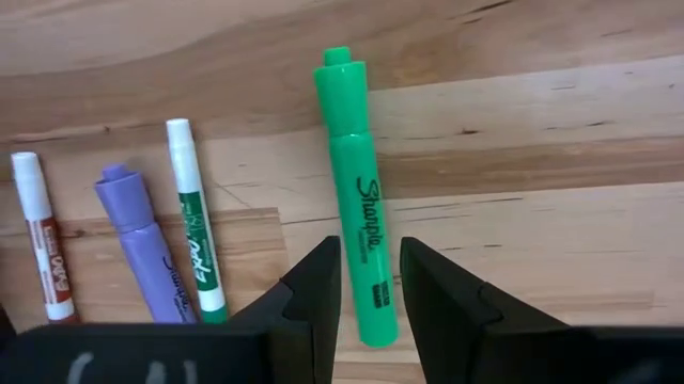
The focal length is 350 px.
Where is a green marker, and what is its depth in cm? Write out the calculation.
Location: (358, 203)
Opposite edges: (336, 47), (375, 346)
Apparent size = sqrt((375 - 336)^2 + (346 - 47)^2) = 302 px
Actual size ≈ 11.6 cm
Depth = focal length * actual size / apparent size = 350 * 11.6 / 302 = 13.4 cm
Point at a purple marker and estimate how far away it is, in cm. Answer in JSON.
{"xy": [144, 245], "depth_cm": 15.1}
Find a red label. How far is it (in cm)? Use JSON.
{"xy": [43, 251], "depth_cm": 17.1}
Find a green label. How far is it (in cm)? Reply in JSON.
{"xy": [193, 228], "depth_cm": 15.1}
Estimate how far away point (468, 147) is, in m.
0.133
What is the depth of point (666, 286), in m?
0.143
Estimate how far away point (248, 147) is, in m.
0.145
